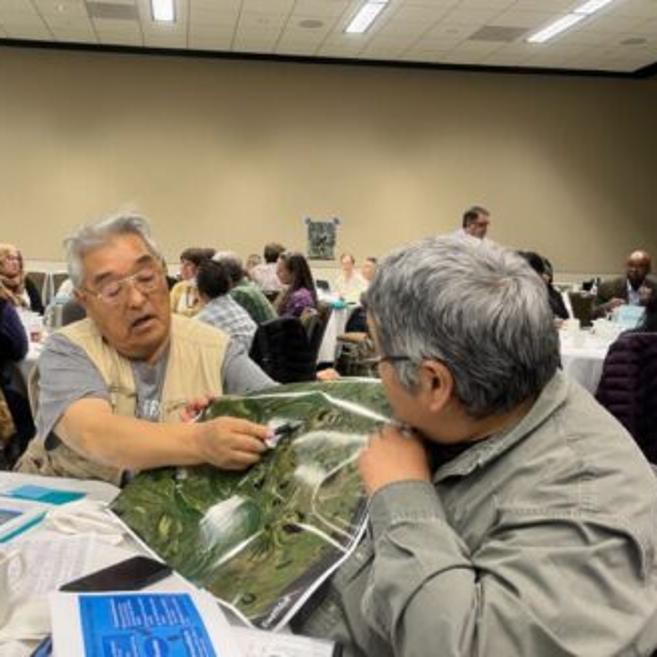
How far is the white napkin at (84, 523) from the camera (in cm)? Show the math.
Opposite edges: (47, 514), (125, 531)
True span ~ 13.8 cm
Span in pixels = sqrt((125 - 47)**2 + (531 - 514)**2) = 80 px
Focal length ~ 750 px
Distance from the camera = focal length * true span / span in pixels = 750 * 13.8 / 80 = 129.4 cm
